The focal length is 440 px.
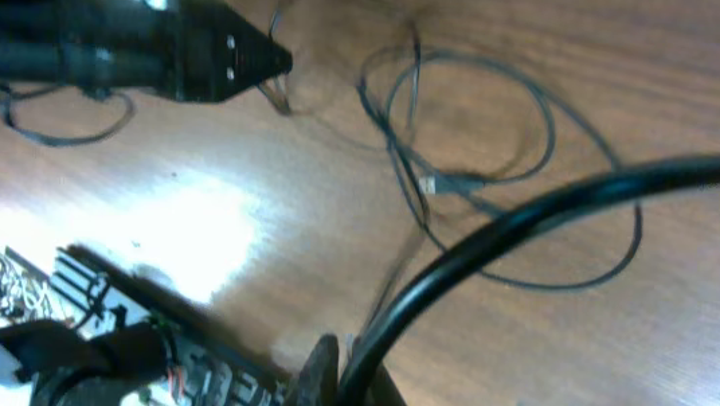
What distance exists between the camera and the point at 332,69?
379 mm

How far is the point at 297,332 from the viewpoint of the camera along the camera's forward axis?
0.41 m

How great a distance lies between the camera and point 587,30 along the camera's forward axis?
0.29 metres

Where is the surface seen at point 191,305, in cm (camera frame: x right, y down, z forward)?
(-18.0, 11.0, 46.2)

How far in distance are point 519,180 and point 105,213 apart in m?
0.47

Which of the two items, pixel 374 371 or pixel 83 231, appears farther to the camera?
pixel 83 231

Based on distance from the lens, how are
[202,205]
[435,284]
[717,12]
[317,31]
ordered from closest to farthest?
[435,284]
[717,12]
[317,31]
[202,205]

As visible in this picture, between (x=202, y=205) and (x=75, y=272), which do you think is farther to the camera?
(x=75, y=272)

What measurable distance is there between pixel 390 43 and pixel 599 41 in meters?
0.15

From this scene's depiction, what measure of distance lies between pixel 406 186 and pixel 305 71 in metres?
0.14

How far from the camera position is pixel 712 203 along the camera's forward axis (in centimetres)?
27.1

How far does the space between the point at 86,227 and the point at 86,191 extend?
4.5 centimetres

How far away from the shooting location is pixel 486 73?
32.5 centimetres

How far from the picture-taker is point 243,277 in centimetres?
43.0

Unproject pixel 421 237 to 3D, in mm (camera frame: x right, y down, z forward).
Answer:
(49, 27, 352)

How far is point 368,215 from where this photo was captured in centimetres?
37.0

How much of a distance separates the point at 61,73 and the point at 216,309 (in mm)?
279

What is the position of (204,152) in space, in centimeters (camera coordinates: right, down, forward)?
(-16.0, -5.2, 44.5)

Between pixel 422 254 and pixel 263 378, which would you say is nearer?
pixel 422 254

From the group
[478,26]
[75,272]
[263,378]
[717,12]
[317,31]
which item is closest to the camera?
[717,12]

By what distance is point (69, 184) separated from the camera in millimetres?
546

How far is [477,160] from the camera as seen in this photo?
330mm

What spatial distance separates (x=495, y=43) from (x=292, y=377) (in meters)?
0.34
